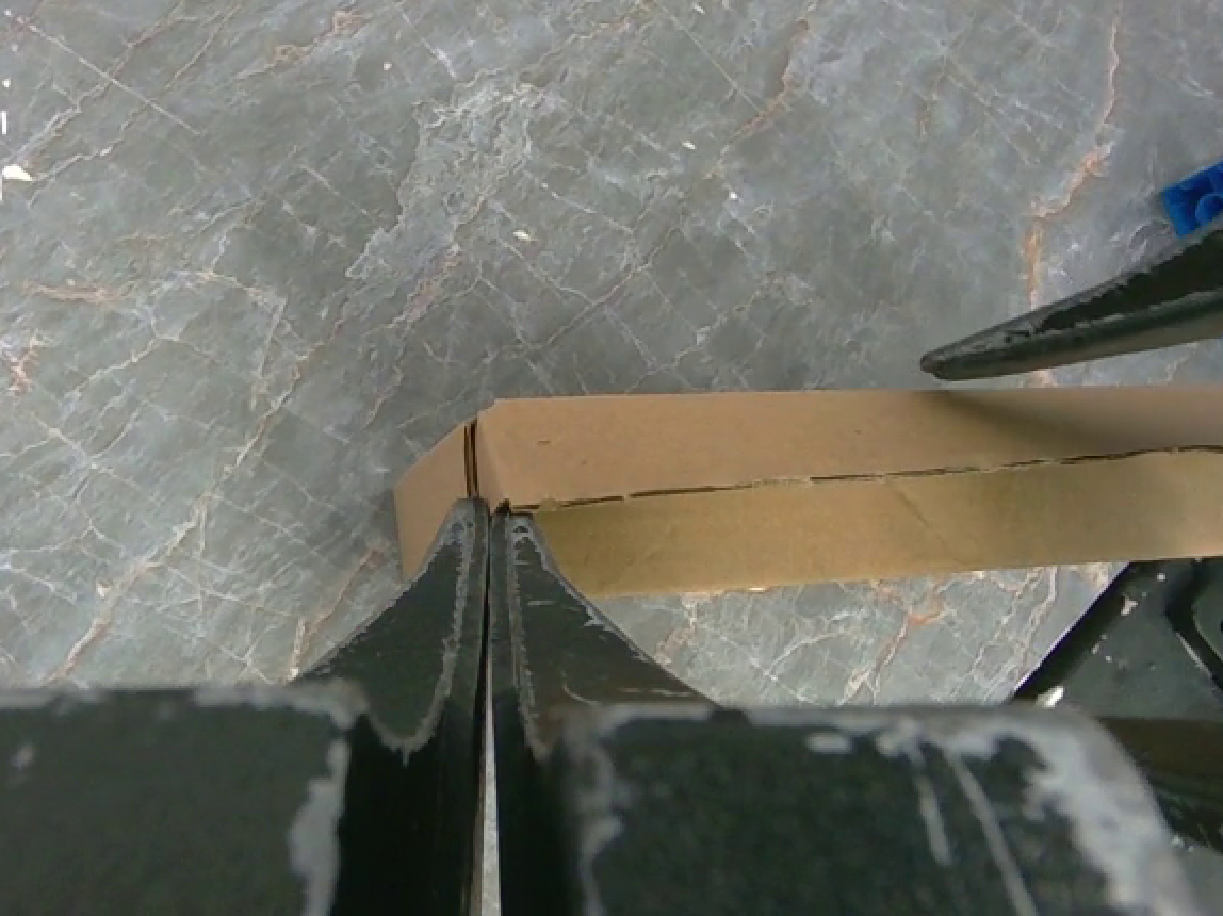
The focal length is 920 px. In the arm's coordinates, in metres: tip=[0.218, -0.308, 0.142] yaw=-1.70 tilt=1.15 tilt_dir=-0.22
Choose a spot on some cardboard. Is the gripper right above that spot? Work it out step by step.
Cardboard: pixel (697, 491)
Spot straight below the gripper: (404, 579)
Error right in the picture ≈ 0.034 m
Error up in the picture ≈ 0.004 m
Picture right, in the arm's axes = (cos(yaw), sin(yaw)) = (cos(-1.70), sin(-1.70)) = (-0.129, -0.992)
Picture up, in the arm's axes = (-sin(yaw), cos(yaw)) = (0.992, -0.129)
Move = error right · picture right + error up · picture up = 0.034 · (-0.129, -0.992) + 0.004 · (0.992, -0.129) = (0.000, -0.034) m
Goal = tip + move = (0.218, -0.308) + (0.000, -0.034) = (0.218, -0.342) m
Distance to move = √(0.000² + (-0.034)²) = 0.034 m
Lined up (within 0.02 m)? 0.034 ≥ 0.02, so no
